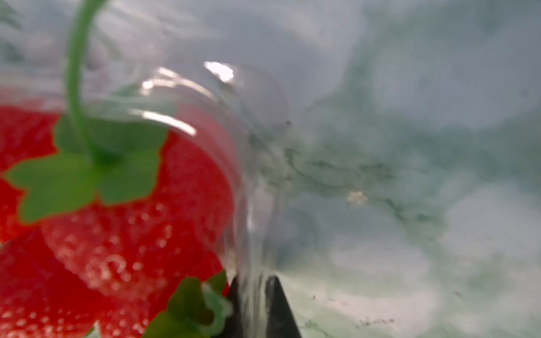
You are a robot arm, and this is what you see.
Determine whether the point at [335, 252] is positioned farther from the camera than the point at [333, 332]. (yes/no) no
Is the point at [269, 261] or the point at [271, 322] the nearer one? the point at [271, 322]
is the camera less than 30 mm away from the point at [449, 95]
(yes/no) no
What's the depth to the point at [444, 326]? 109 mm
